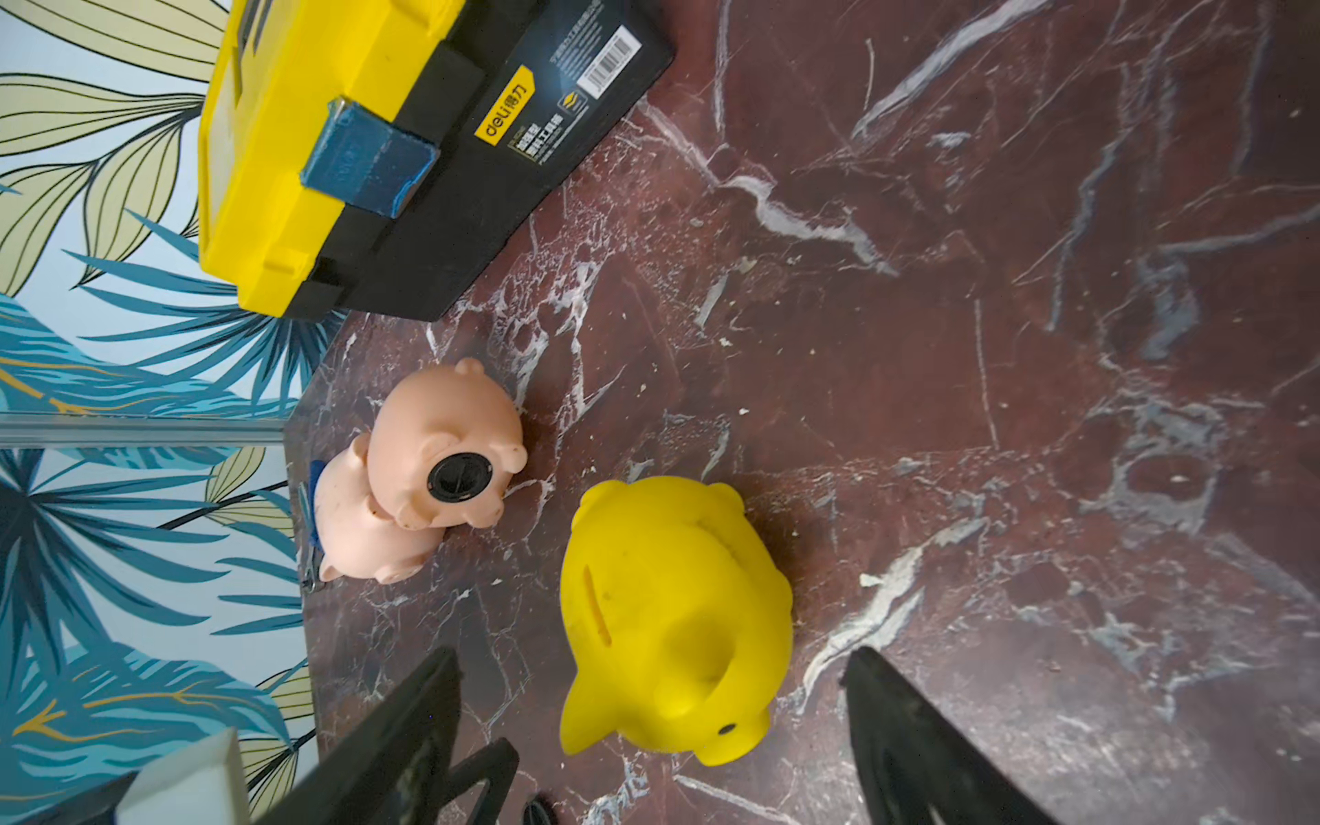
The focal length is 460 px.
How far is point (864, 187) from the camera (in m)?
0.234
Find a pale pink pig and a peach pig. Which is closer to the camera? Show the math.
Pale pink pig: at (357, 532), depth ≈ 37.2 cm
Peach pig: at (451, 436), depth ≈ 30.0 cm
Depths: 30.0 < 37.2
Closer to the camera: peach pig
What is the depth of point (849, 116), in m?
0.240
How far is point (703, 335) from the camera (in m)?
0.287
